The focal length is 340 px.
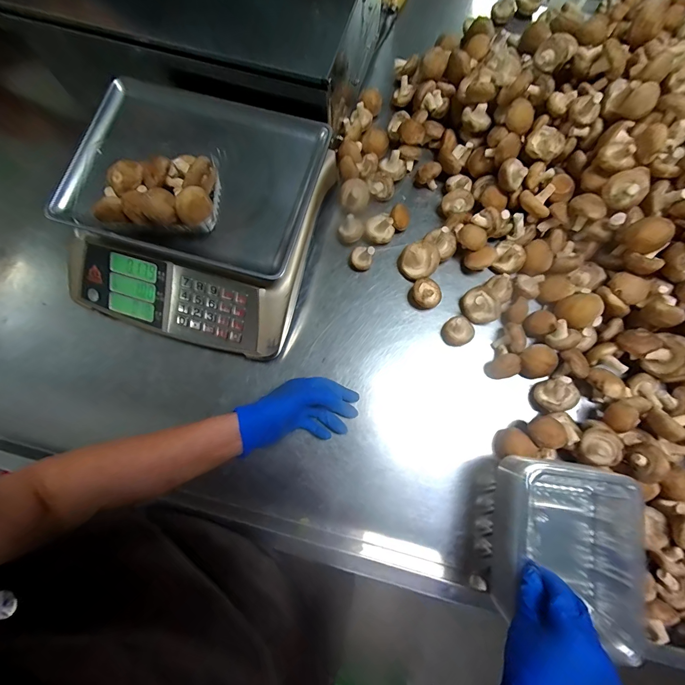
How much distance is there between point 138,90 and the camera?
50.5 centimetres

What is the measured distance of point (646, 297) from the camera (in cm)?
47.9

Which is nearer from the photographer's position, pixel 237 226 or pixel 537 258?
pixel 237 226

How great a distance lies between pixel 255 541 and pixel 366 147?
63.5 cm

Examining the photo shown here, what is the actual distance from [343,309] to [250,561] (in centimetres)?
35.6

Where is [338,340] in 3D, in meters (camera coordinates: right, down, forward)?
(-0.006, -0.003, 0.529)

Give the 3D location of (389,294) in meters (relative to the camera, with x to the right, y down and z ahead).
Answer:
(0.076, -0.078, 0.544)

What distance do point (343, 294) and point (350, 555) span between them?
373 millimetres

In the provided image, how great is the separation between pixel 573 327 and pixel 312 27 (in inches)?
22.52

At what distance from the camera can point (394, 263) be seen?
21.96 inches

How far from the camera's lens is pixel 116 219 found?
42.1 centimetres

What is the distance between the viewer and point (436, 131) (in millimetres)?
586

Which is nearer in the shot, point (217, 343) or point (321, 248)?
point (217, 343)

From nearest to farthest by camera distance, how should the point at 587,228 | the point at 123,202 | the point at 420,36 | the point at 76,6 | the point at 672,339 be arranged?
the point at 123,202
the point at 672,339
the point at 587,228
the point at 76,6
the point at 420,36

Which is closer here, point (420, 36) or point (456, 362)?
point (456, 362)

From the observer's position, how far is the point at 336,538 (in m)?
0.477

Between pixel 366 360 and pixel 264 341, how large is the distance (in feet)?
0.516

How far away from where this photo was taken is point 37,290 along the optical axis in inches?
51.18

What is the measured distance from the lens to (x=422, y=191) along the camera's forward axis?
594 millimetres

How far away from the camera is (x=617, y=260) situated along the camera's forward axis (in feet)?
1.643

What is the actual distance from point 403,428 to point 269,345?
0.234m

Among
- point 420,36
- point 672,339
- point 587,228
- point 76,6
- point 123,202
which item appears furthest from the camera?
point 420,36

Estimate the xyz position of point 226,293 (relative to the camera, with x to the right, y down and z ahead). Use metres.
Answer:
(-0.163, -0.069, 0.475)
